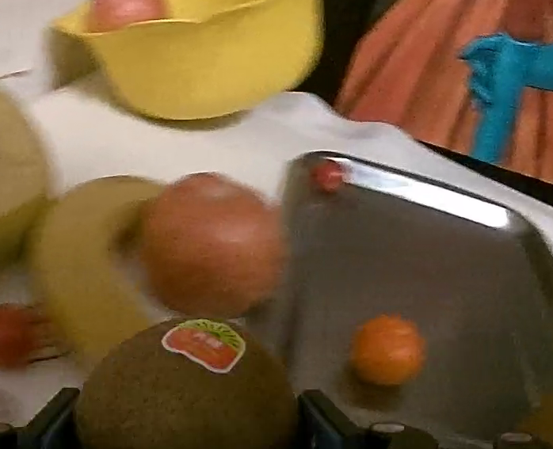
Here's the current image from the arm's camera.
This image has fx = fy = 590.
additional distance the small orange located at column 387, row 351 beyond the kiwi located at column 185, row 435 = 13.9 cm
Euclidean distance the metal tray located at column 415, row 280 to the small orange located at column 387, row 351 = 11.0 cm
measured distance the tiny red fruit located at column 328, row 175 to the yellow bowl located at column 209, row 58 = 11.6 cm
camera-to-point at column 542, row 54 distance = 86.2 cm
camera-to-tiny red fruit located at column 328, row 175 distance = 41.9 cm
lens-to-metal tray located at column 415, row 280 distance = 35.3 cm
the yellow bowl located at column 209, row 58 camera distance = 38.5 cm
